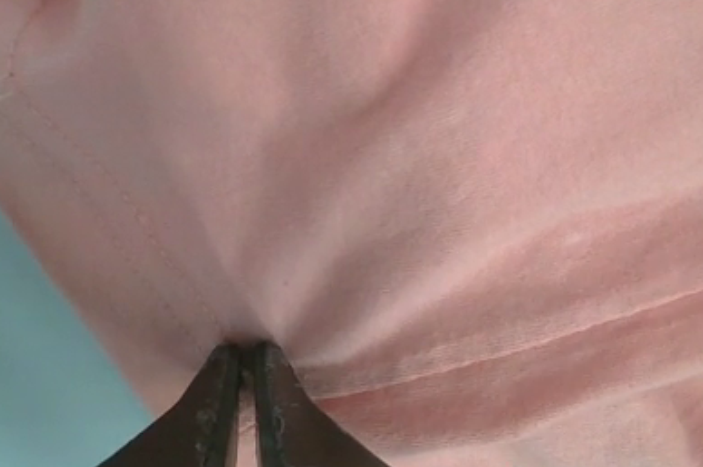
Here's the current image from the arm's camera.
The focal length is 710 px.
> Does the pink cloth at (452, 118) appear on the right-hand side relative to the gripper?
yes
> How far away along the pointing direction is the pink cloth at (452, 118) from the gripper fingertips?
1.3 centimetres
